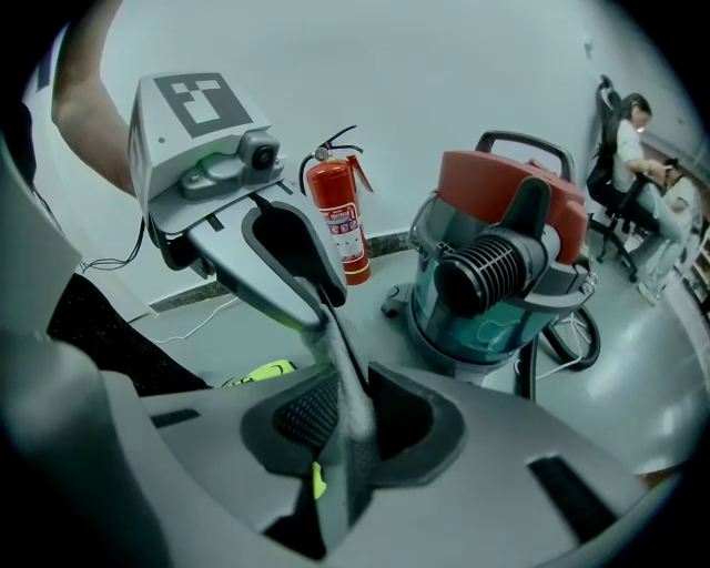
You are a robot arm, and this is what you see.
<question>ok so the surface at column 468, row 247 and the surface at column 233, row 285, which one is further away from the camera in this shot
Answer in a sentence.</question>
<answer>The surface at column 468, row 247 is more distant.</answer>
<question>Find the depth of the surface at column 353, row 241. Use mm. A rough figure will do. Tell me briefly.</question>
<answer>Looks like 504 mm.</answer>
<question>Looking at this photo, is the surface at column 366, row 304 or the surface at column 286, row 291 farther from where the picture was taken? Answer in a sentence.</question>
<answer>The surface at column 366, row 304 is deeper.</answer>
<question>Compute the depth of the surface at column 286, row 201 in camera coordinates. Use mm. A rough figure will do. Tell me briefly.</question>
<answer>Maybe 120 mm.</answer>
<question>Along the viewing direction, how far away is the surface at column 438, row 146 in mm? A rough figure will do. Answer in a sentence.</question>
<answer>It's 438 mm away.</answer>
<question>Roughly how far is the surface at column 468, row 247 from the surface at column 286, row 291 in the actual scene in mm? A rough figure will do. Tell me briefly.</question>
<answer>About 127 mm apart.</answer>
